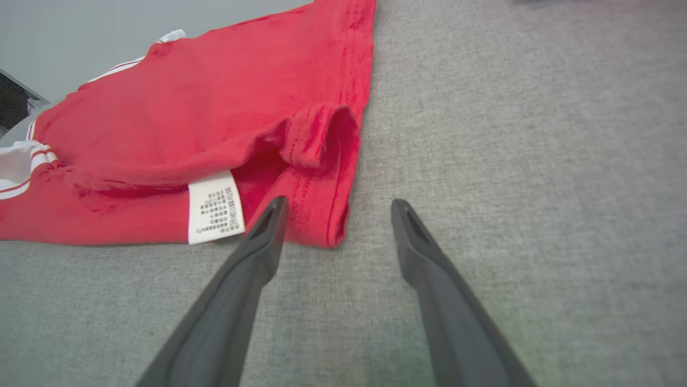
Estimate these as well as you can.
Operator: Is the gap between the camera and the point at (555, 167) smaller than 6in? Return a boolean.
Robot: True
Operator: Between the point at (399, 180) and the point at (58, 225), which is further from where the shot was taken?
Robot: The point at (58, 225).
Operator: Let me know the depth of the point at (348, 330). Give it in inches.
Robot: Roughly 3.8in.
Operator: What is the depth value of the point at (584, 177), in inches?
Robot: Roughly 3.8in.
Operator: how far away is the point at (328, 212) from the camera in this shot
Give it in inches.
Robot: Roughly 4.4in.
